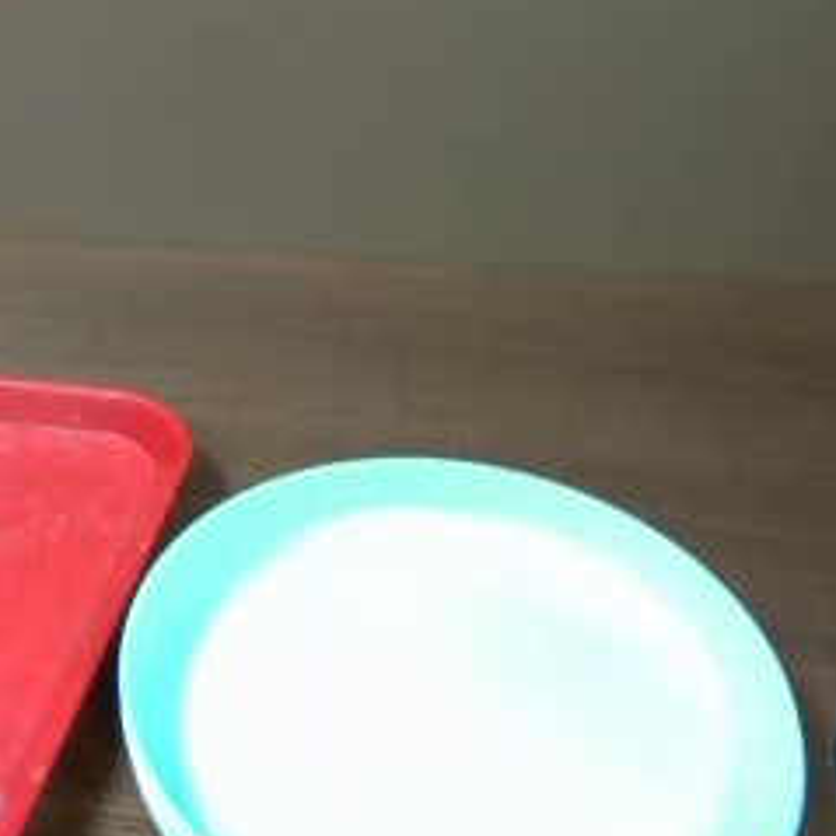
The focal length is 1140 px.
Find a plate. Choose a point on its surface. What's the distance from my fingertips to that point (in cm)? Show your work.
Where the fingertips would meet: at (291, 688), depth ≈ 9.5 cm
Plate: at (456, 697), depth ≈ 32.6 cm
Forward = object depth - fingertip depth = 32.6 - 9.5 = 23.1 cm
Right of the fingertips ≈ 4.7 cm
Down from the fingertips ≈ 8.8 cm
Straight-line distance = √(forward² + right² + down²) = √(23.1² + 4.7² + 8.8²) = 25.2 cm
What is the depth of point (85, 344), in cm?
54.3
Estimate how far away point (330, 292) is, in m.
0.59
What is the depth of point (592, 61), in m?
0.57
